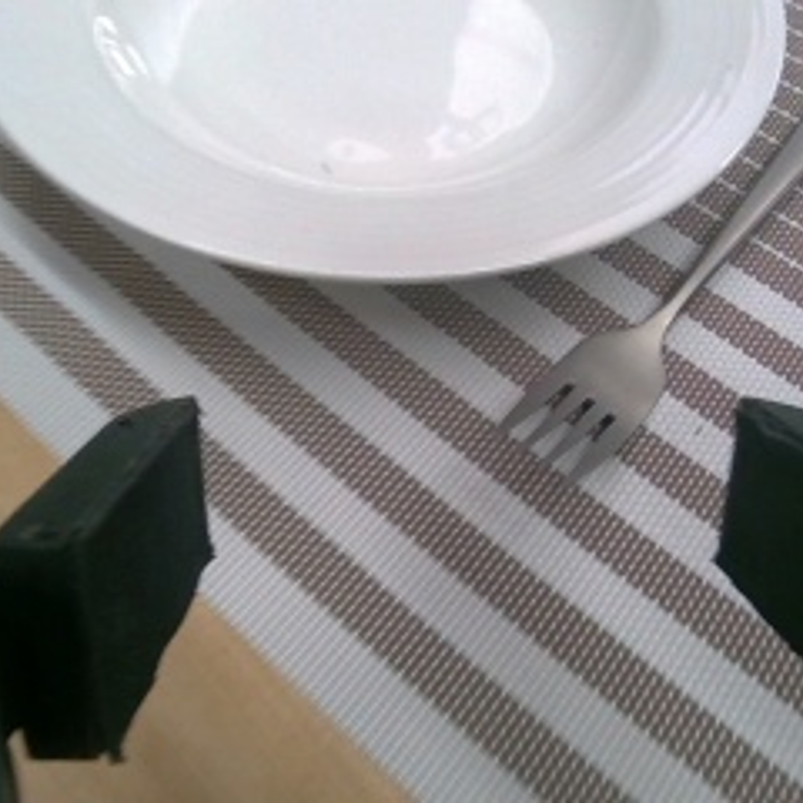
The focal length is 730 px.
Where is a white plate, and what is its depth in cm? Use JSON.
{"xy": [363, 142], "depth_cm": 19.8}
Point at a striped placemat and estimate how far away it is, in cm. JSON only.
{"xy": [496, 610], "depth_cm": 15.0}
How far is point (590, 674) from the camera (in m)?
0.15
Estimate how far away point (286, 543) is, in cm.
15.4
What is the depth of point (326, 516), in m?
0.16
